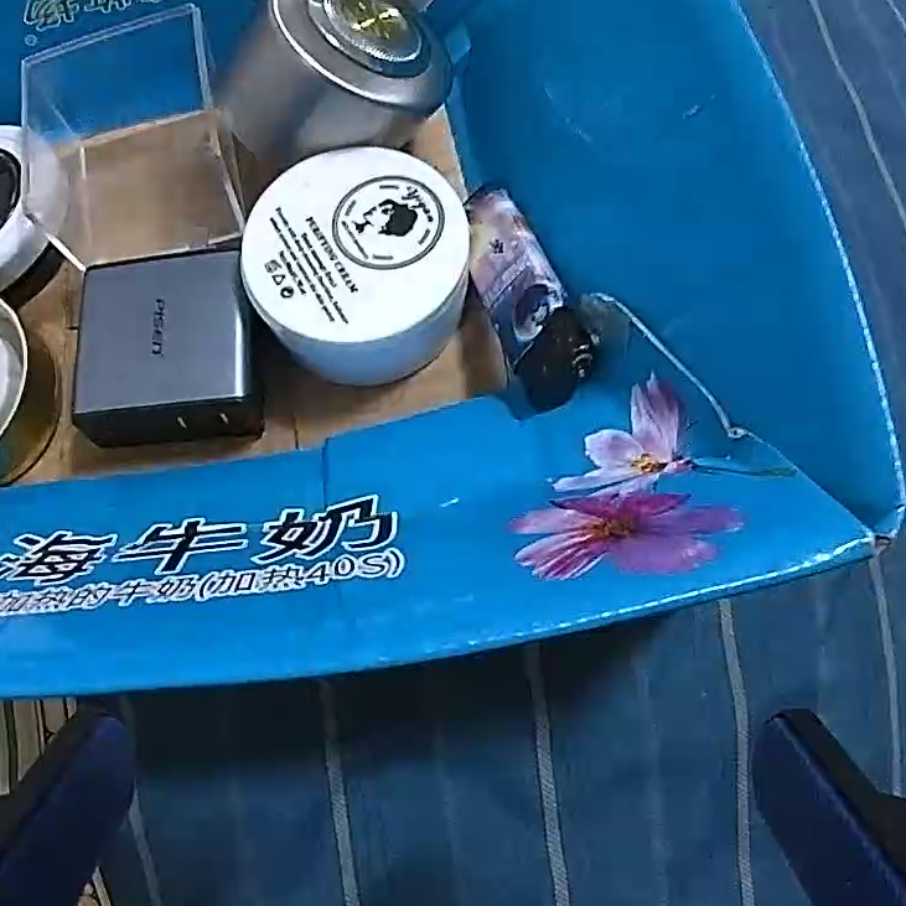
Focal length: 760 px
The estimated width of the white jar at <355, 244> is 6.5 cm.
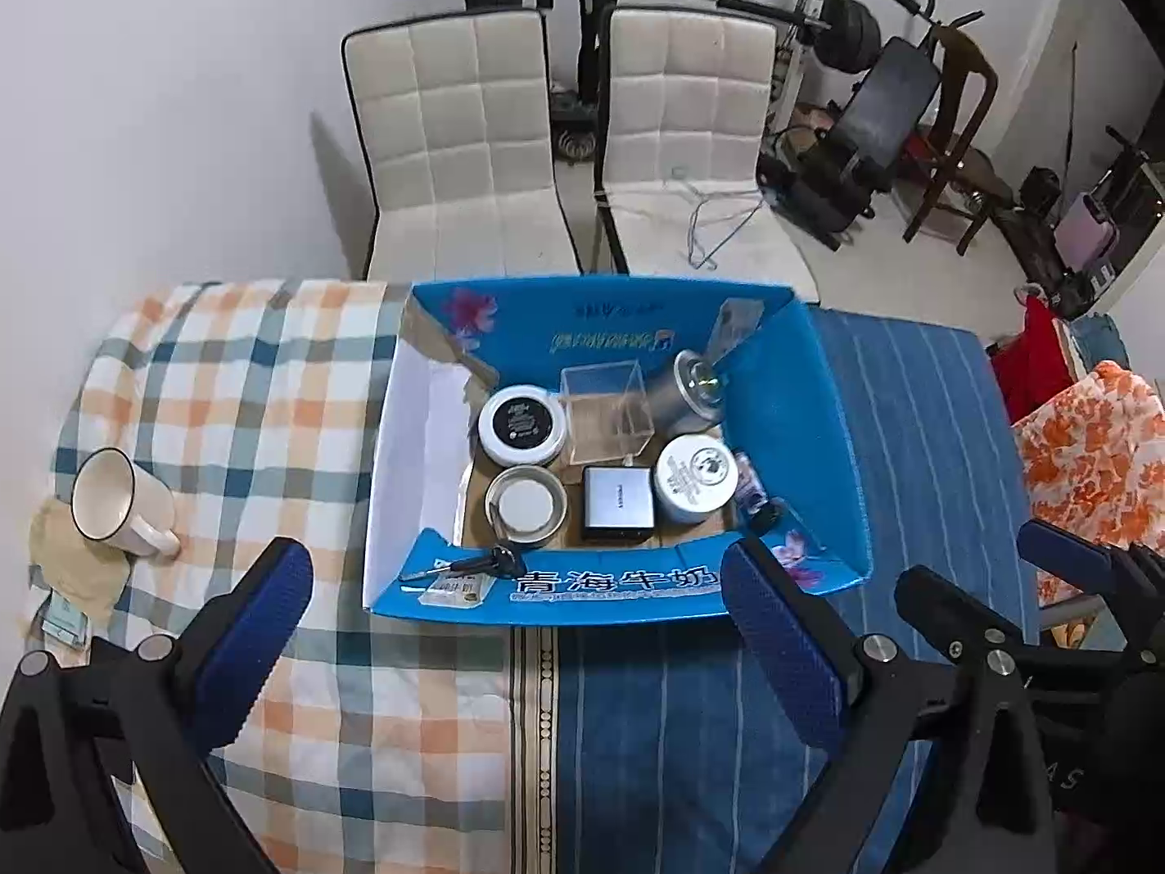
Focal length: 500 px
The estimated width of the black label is 4.9 cm.
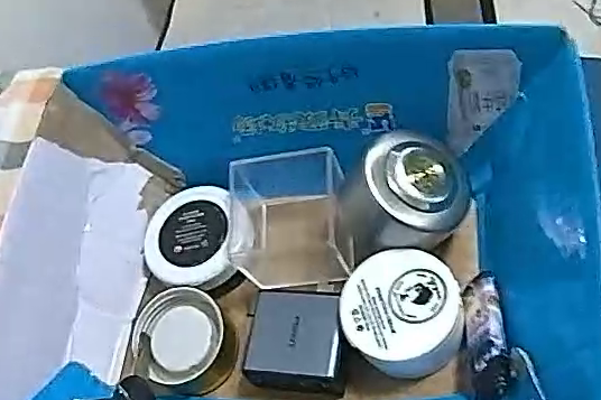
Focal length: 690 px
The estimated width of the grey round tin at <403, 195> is 7.5 cm.
